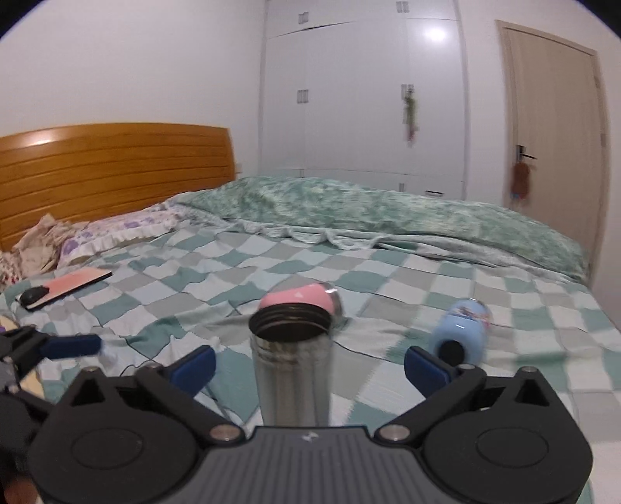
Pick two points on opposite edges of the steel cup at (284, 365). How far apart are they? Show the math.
Actual span ~ 5.5 cm
Endpoints: (254, 365), (330, 365)
Span in pixels = 330 - 254 = 76 px
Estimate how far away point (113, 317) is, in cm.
45.1
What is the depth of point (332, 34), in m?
1.718
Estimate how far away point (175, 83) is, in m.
1.413
